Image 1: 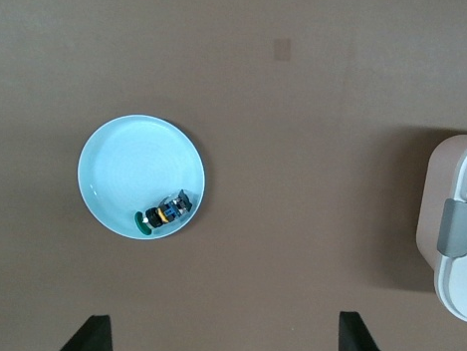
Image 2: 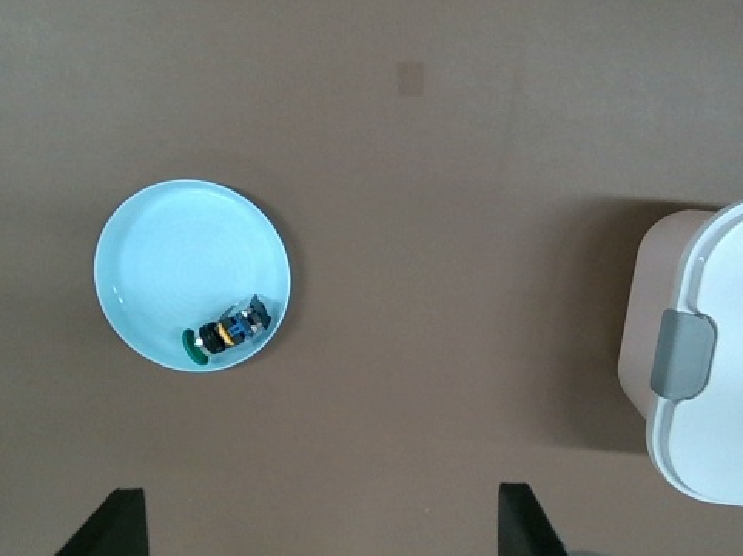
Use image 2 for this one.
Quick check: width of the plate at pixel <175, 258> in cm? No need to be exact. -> approx. 18 cm
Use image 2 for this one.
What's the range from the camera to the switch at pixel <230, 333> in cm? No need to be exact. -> approx. 56 cm
